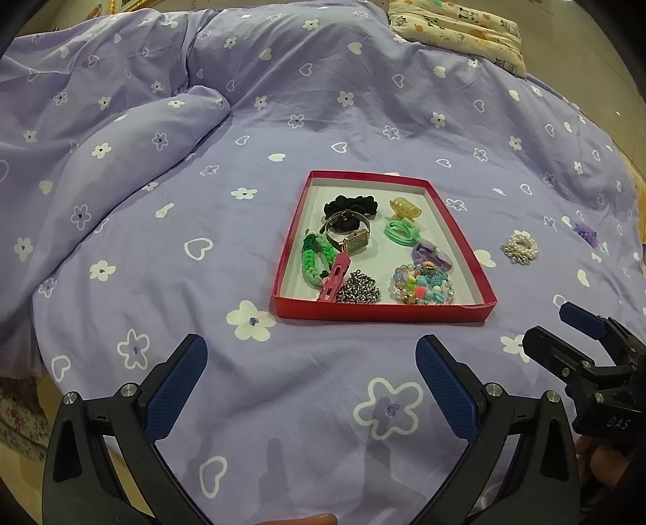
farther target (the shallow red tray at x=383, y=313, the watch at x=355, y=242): watch
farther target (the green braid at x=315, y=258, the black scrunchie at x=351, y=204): black scrunchie
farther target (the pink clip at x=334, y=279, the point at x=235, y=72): point at x=235, y=72
